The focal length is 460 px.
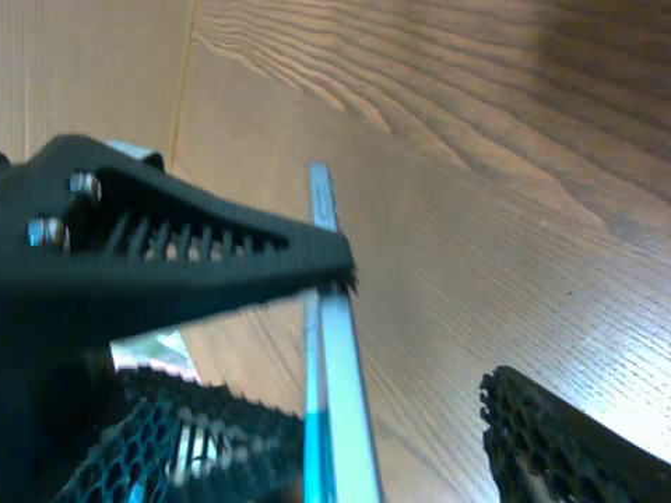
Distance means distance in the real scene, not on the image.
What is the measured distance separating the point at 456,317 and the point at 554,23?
16.8 centimetres

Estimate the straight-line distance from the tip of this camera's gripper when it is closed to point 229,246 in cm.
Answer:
4.1

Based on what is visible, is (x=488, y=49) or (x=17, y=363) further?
(x=488, y=49)

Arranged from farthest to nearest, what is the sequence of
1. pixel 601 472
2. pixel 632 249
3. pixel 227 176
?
pixel 227 176, pixel 632 249, pixel 601 472

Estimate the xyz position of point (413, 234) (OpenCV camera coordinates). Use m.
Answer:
(0.052, -0.012, 0.312)

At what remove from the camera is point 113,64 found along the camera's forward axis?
65.3 centimetres

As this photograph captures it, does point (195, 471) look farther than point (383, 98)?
No

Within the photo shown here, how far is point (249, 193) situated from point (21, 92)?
0.388 m

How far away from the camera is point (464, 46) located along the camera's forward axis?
276 mm

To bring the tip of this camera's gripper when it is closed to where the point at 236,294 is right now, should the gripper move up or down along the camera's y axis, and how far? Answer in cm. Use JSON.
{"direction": "up", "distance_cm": 2.6}

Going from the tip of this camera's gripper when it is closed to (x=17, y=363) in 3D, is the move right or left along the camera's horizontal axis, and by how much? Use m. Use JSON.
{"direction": "left", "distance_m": 0.047}

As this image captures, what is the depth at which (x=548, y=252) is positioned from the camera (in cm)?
23.6

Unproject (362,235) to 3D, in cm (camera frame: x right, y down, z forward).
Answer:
(2.1, -1.3, 35.6)

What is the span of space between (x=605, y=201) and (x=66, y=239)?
0.220 m

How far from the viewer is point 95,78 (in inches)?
25.54

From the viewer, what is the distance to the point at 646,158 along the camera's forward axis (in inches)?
7.90

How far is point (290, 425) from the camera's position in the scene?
149mm

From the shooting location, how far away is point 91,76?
25.38 inches

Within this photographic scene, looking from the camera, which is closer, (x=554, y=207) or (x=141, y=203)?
(x=141, y=203)

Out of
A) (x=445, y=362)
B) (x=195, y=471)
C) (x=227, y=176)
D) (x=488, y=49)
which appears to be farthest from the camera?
(x=227, y=176)

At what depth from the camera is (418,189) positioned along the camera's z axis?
30.8cm

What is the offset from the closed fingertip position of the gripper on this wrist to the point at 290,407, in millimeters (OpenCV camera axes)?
(-41, 123, 361)

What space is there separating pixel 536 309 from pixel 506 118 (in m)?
0.105

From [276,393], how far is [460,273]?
278mm

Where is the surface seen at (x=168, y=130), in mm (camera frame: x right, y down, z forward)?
(-278, -201, 737)

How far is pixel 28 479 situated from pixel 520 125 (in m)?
0.255

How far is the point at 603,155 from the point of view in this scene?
215 millimetres
